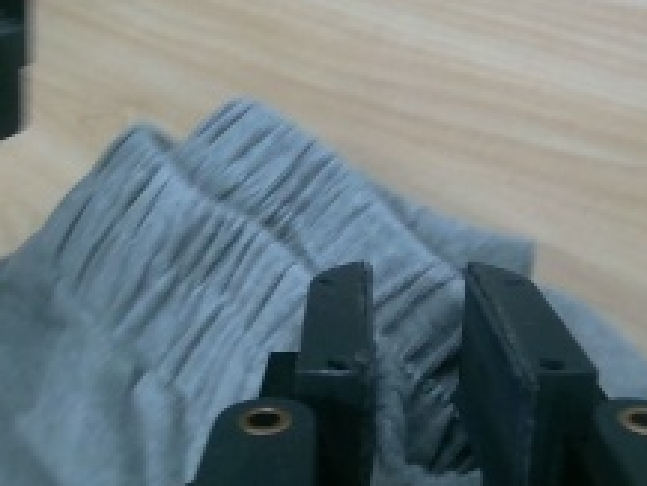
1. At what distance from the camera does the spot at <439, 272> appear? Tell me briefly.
140 millimetres.
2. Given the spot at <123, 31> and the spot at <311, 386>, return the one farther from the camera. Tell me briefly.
The spot at <123, 31>.
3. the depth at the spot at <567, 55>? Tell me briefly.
255 millimetres, roughly.
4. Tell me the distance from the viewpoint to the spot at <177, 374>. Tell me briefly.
Approximately 173 millimetres.
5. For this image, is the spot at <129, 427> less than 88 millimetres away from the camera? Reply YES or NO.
NO
